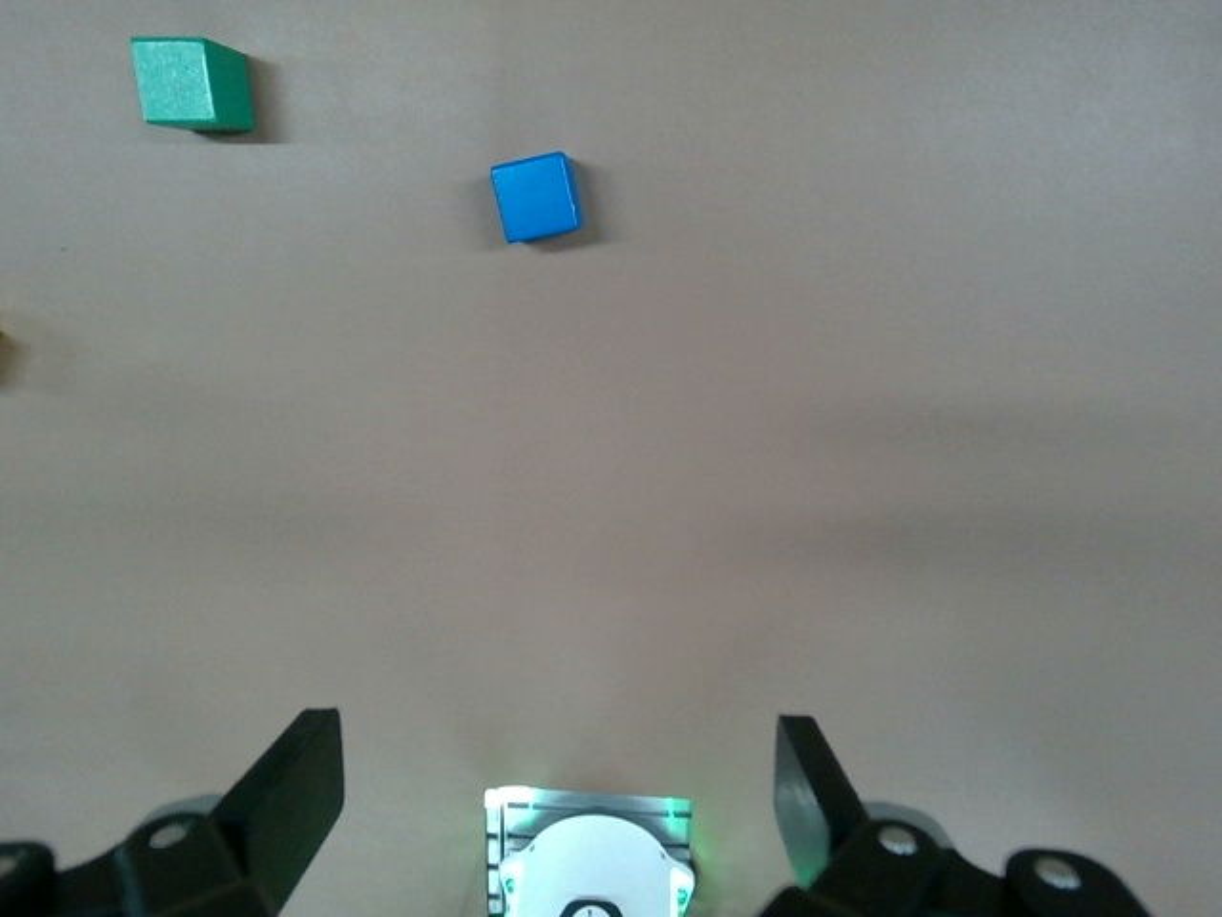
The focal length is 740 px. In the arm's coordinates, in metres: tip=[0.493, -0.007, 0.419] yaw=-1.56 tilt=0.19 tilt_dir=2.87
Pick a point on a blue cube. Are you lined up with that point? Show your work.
Blue cube: at (537, 190)
Going straight down, the gripper lands at: (624, 378)
Gap right in the image ~ -0.053 m
Gap up in the image ~ 0.135 m
Image right, in the arm's axes = (cos(yaw), sin(yaw)) = (cos(-1.56), sin(-1.56)) = (0.011, -1.000)
Image up, in the arm's axes = (-sin(yaw), cos(yaw)) = (1.000, 0.011)
Move = gap right * image right + gap up * image up = -0.053 * (0.011, -1.000) + 0.135 * (1.000, 0.011) = (0.134, 0.054) m
New position = tip + move = (0.493, -0.007) + (0.134, 0.054) = (0.627, 0.047) m
Length of the move = sqrt(0.134**2 + 0.054**2) = 0.144 m
Lined up (within 0.02 m)? 0.144 >= 0.02, so no
